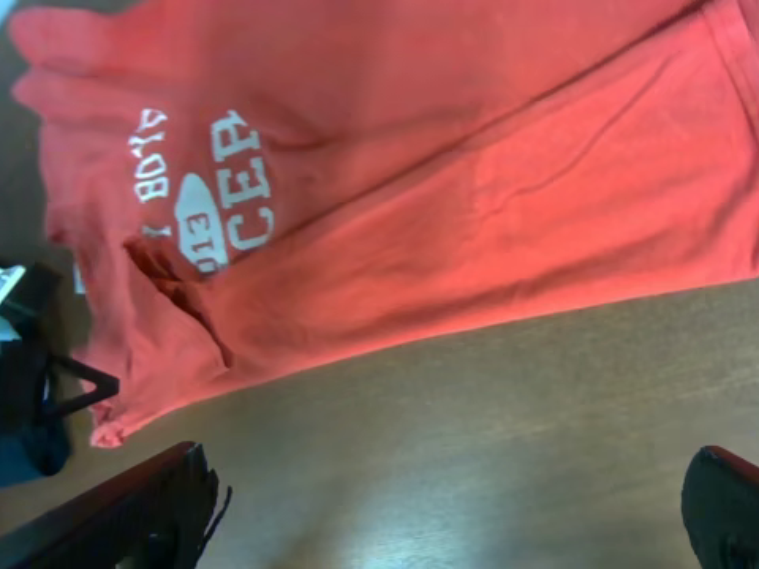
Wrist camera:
In the left-right direction, the T-shirt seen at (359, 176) is displaced from the claw by 66 millimeters to the left.
Depth-wise, along the approach, the T-shirt lies in front of the fingers by 297 millimeters.
